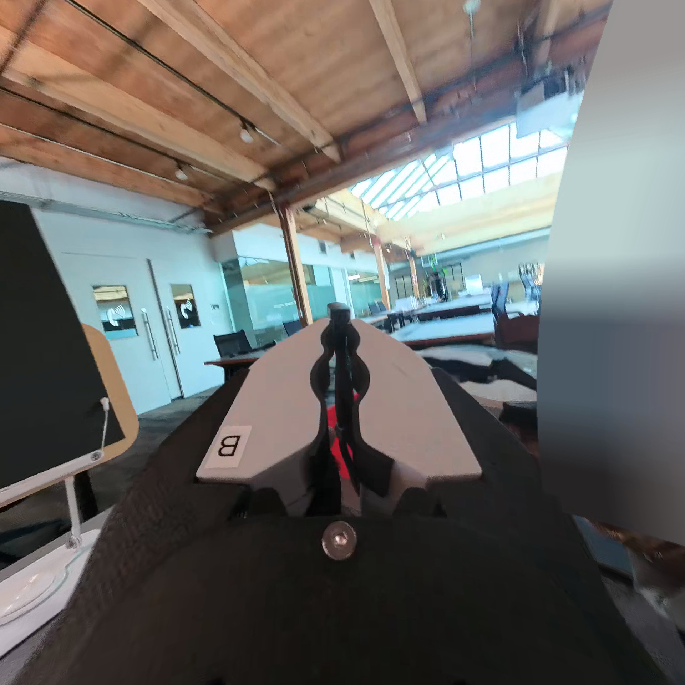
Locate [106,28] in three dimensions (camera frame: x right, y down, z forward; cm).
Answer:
(-177.5, -236.4, 216.5)

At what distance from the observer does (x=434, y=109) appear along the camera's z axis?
3.697 meters

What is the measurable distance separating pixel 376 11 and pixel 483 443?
329.5 cm

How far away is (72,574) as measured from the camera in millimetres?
415

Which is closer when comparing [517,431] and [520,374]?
[517,431]

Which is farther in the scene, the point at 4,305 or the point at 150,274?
the point at 150,274

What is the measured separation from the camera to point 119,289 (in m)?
4.320

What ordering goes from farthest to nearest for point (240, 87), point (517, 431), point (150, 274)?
point (150, 274) → point (240, 87) → point (517, 431)

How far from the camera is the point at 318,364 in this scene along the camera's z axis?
97 mm

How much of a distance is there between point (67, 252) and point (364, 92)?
4302 mm

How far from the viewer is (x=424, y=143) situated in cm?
383.7

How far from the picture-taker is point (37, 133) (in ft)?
10.285

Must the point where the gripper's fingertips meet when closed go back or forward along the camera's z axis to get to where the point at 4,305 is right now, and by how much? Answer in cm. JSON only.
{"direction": "forward", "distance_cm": 28.0}

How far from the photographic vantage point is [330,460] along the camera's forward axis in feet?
1.498

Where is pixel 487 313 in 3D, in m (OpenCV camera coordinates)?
(1.292, -0.260, 2.567)

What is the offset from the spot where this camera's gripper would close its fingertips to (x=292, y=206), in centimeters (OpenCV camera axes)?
(-85.8, -231.0, 474.3)

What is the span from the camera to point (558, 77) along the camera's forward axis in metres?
2.606

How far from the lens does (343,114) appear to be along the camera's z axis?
3.677 m

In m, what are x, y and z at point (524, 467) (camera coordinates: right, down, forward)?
(0.041, 0.028, 0.065)

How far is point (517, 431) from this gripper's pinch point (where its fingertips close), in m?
0.146

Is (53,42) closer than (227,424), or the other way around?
(227,424)

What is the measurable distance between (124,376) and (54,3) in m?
3.853

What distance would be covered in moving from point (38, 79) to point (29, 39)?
0.876ft

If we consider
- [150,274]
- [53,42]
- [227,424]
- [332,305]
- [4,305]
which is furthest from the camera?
[150,274]

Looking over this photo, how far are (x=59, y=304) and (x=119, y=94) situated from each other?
12.043ft

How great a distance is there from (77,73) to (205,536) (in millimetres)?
4080

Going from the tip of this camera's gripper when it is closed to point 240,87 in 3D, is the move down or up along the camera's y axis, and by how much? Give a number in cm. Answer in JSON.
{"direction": "up", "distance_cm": 263.9}
